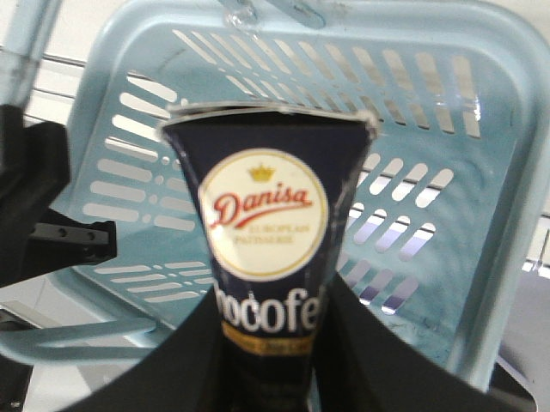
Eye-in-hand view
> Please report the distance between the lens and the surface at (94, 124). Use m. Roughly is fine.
0.30 metres
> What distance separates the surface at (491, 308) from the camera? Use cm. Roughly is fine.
16 centimetres
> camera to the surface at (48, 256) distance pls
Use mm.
199 millimetres
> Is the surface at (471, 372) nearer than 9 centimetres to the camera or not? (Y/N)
N
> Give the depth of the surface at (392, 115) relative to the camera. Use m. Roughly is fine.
0.30 metres
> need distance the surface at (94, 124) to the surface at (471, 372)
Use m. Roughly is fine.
0.27 metres
